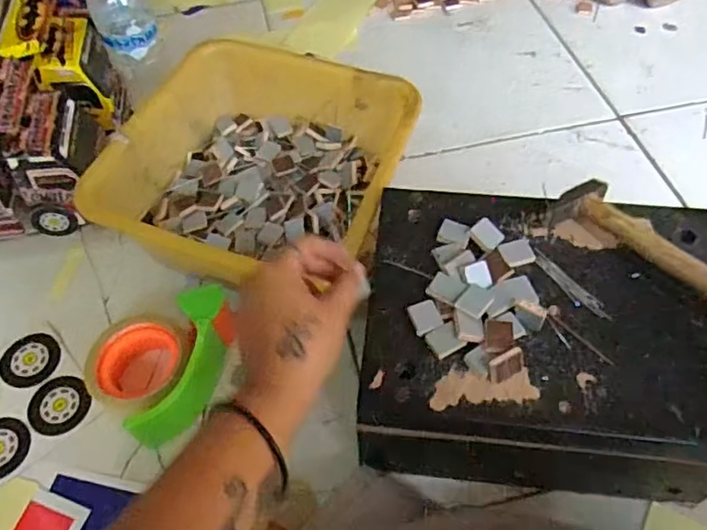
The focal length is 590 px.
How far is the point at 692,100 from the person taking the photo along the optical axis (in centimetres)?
76.6

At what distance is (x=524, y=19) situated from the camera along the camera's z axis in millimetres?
876

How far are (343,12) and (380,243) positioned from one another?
0.548 meters

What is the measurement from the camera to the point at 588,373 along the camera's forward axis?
417 mm

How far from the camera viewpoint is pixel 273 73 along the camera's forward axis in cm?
68.6

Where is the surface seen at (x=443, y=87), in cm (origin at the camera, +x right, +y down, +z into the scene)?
(12.2, -24.1, 80.5)

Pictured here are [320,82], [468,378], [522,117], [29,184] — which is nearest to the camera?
[468,378]

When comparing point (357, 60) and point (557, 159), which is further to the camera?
point (357, 60)

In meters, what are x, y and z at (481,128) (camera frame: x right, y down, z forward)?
(0.162, -0.172, 0.751)

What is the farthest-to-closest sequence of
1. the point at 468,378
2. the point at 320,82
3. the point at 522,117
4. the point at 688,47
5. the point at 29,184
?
the point at 688,47, the point at 522,117, the point at 320,82, the point at 29,184, the point at 468,378

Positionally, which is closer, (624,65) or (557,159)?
(557,159)

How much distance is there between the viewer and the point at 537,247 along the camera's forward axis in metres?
0.476

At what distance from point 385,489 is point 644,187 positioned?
460mm

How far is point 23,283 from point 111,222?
0.509 ft

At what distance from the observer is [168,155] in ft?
2.102

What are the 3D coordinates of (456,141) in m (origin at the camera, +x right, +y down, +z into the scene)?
(0.128, -0.154, 0.738)

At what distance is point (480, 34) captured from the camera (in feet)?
2.834

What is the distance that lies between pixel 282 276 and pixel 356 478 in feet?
0.660

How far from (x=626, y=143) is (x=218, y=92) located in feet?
1.631

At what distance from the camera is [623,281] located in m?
0.459

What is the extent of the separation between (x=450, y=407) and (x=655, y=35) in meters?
0.716

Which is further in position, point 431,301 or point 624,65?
point 624,65

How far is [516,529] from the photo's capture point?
0.426m
